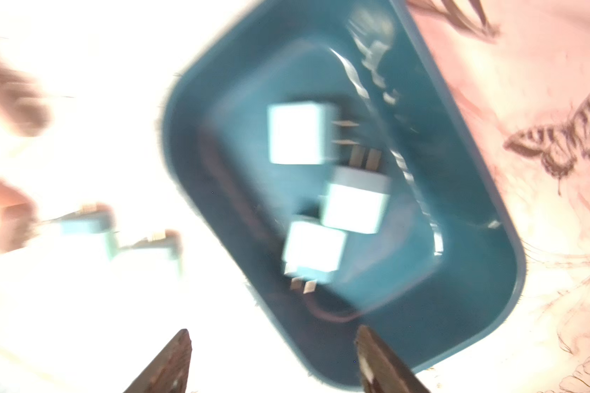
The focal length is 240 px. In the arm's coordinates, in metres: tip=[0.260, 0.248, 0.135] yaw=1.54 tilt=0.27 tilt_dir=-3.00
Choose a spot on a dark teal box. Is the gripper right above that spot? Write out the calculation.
Dark teal box: pixel (483, 277)
Spot straight below the gripper: (283, 235)
Offset right in the image: about 0.155 m
Offset up in the image: about -0.015 m
Image right, in the arm's axes = (cos(yaw), sin(yaw)) = (cos(1.54), sin(1.54)) = (0.031, 1.000)
Image up, in the arm's axes = (-sin(yaw), cos(yaw)) = (-1.000, 0.031)
Move = offset right * image right + offset up * image up = 0.155 * (0.031, 1.000) + (-0.015) * (-1.000, 0.031) = (0.020, 0.155) m
Goal = tip + move = (0.260, 0.248) + (0.020, 0.155) = (0.280, 0.403) m
Distance to move = sqrt(0.020^2 + 0.155^2) = 0.156 m
Lined up (within 0.02 m)? 0.156 >= 0.02, so no
